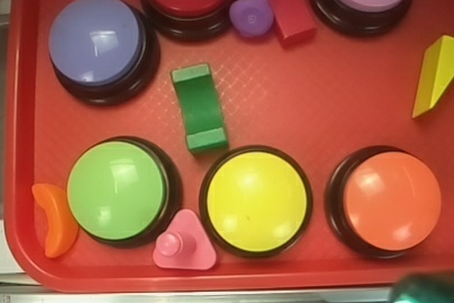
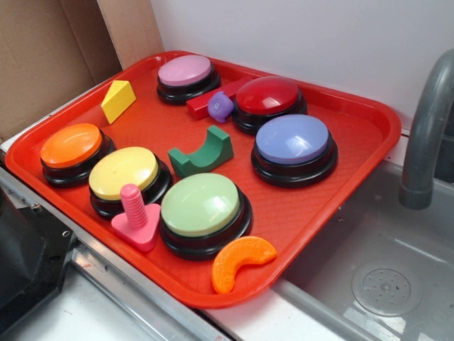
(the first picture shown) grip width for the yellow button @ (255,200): 0.082 meters.
